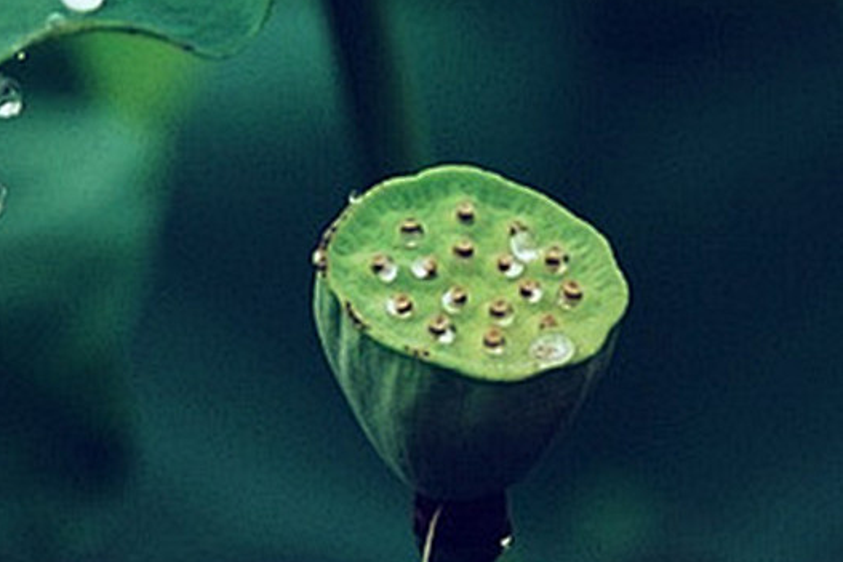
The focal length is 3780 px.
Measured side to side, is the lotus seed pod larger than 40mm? Yes
